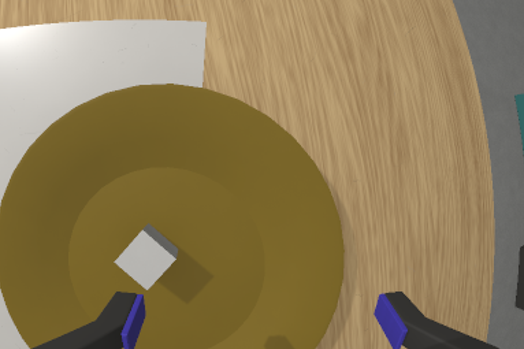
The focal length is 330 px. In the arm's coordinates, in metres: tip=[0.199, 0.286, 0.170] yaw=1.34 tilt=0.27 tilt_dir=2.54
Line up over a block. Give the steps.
Block: at (148, 256)
Spot straight below the gripper: (235, 251)
Offset right in the image ≈ -0.053 m
Offset up in the image ≈ 0.002 m
Image right, in the arm's axes = (cos(yaw), sin(yaw)) = (cos(1.34), sin(1.34)) = (0.229, 0.973)
Image up, in the arm's axes = (-sin(yaw), cos(yaw)) = (-0.973, 0.229)
Move = offset right × image right + offset up × image up = -0.053 × (0.229, 0.973) + 0.002 × (-0.973, 0.229) = (-0.014, -0.051) m
Goal = tip + move = (0.199, 0.286) + (-0.014, -0.051) = (0.185, 0.235) m
Length of the move = √((-0.014)² + (-0.051)²) = 0.053 m
Lined up before moving (within 0.02 m)? 0.053 ≥ 0.02, so no
